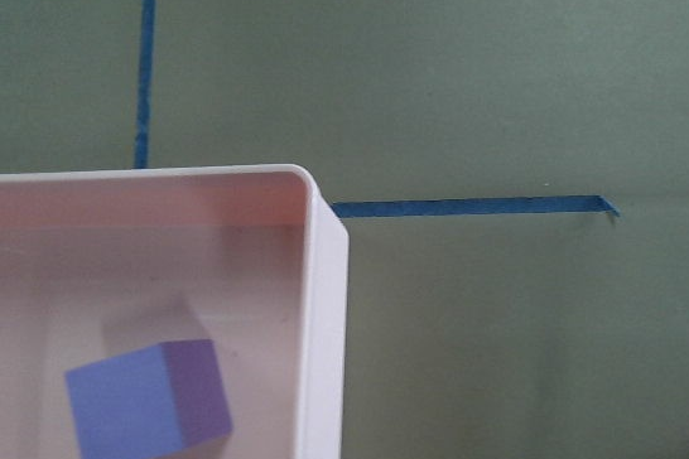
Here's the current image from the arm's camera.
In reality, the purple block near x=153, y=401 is 5.8 cm wide.
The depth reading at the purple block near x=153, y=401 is 31.9 cm.
